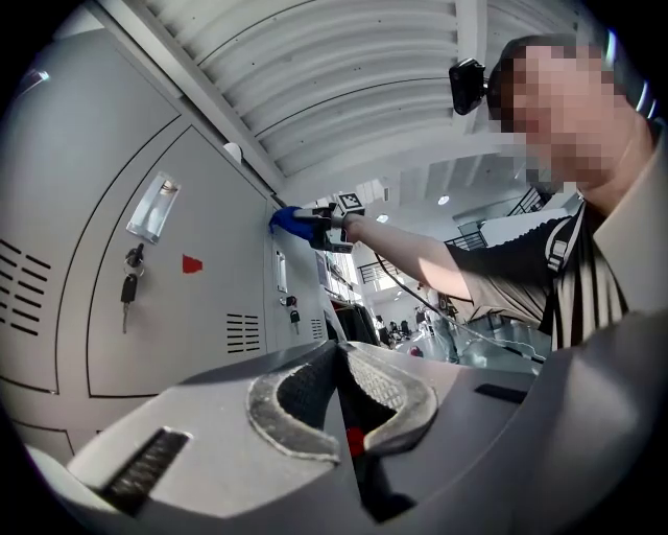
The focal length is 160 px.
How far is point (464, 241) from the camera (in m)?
5.087
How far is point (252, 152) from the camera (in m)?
0.965
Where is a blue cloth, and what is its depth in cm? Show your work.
Position in the image: (282, 217)
Edge pixels: (271, 217), (311, 225)
Apparent size = √((311 − 271)² + (225 − 217)²) = 41 px
Actual size ≈ 11.0 cm
Distance = focal length × actual size / apparent size = 160 × 11.0 / 41 = 42.9 cm
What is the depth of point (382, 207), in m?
5.067
